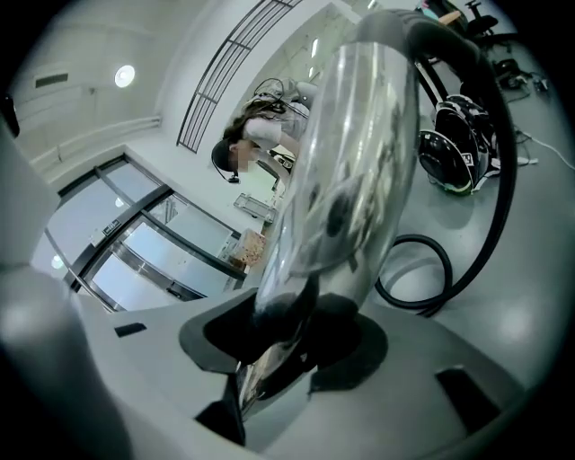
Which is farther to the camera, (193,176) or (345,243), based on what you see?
(193,176)

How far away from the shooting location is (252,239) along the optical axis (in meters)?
2.869

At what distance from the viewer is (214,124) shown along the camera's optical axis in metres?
2.747

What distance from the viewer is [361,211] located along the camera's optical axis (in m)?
0.072

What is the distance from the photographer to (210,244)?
270.2 centimetres

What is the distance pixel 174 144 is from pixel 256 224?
3.575 m

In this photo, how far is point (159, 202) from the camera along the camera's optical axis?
2.360 m

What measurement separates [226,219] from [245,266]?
1.187 metres

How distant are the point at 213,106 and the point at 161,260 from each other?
12.068 feet

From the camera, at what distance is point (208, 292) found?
6.937 ft

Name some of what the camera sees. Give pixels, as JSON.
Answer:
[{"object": "wand", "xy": [350, 162]}]

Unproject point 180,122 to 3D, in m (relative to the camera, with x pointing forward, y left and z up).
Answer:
(2.763, 2.971, 2.941)

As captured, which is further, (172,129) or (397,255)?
(172,129)

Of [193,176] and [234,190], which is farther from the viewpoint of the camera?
[234,190]

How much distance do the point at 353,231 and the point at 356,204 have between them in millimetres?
15

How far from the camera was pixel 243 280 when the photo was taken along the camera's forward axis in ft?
8.846

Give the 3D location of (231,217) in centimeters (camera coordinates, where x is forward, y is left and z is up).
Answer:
(310.2, 124.2, 17.0)

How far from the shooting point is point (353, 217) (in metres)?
0.072
